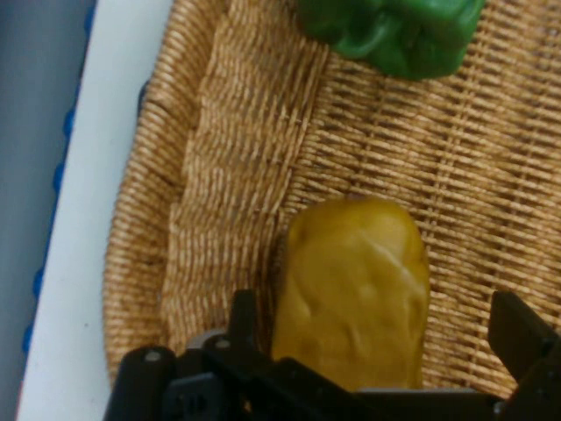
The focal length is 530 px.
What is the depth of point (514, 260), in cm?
21.7
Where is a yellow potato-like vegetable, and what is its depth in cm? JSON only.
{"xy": [351, 320], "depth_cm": 17.5}
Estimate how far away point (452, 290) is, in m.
0.220
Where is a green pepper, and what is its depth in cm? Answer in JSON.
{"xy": [415, 39], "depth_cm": 19.2}
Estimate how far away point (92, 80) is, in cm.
26.1
